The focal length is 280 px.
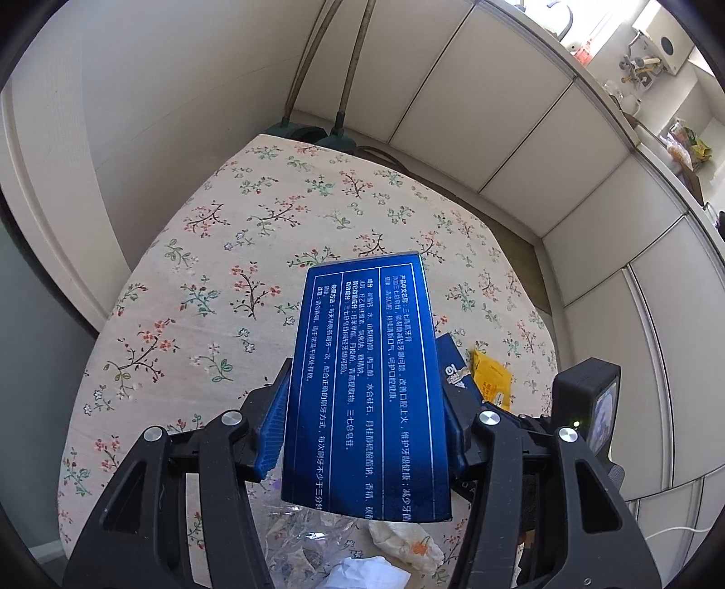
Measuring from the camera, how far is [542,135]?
711 mm

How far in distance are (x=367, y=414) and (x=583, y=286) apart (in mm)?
1078

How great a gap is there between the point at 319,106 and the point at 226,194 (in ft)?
2.381

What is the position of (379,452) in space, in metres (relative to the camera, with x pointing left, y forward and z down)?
(-0.006, 0.082, 0.052)

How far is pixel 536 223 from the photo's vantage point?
3.372 feet

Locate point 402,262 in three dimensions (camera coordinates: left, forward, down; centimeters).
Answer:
(-1.9, 13.0, -1.6)

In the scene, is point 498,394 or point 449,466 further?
point 498,394

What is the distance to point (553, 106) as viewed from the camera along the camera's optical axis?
60.7 cm

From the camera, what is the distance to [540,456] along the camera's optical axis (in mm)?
61

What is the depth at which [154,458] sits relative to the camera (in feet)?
0.169

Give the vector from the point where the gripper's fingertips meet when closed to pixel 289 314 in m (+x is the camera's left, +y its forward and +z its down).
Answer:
(0.070, 0.132, -0.017)

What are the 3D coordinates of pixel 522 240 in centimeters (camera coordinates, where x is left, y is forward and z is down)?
(-75.1, 113.9, -26.1)

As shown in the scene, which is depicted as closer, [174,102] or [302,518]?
[302,518]

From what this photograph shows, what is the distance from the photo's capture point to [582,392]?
11.0cm

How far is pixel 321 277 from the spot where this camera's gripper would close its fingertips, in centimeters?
4.9

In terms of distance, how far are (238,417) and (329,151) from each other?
1.409 ft

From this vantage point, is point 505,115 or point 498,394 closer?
point 498,394

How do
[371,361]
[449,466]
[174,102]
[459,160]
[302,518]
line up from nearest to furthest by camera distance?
[449,466], [371,361], [302,518], [174,102], [459,160]

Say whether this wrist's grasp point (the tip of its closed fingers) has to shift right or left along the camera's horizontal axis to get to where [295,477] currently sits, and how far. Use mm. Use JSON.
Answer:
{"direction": "left", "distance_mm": 24}

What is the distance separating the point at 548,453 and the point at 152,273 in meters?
0.313

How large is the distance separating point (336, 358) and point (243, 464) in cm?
5.6

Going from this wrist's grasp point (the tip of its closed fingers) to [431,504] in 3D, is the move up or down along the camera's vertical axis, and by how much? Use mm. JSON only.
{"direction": "down", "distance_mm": 30}

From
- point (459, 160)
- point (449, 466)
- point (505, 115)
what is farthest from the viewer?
point (459, 160)

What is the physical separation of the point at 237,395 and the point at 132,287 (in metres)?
0.149

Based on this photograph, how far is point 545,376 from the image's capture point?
0.368 metres

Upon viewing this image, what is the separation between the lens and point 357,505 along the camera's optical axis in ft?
0.239

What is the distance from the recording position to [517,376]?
0.341 metres
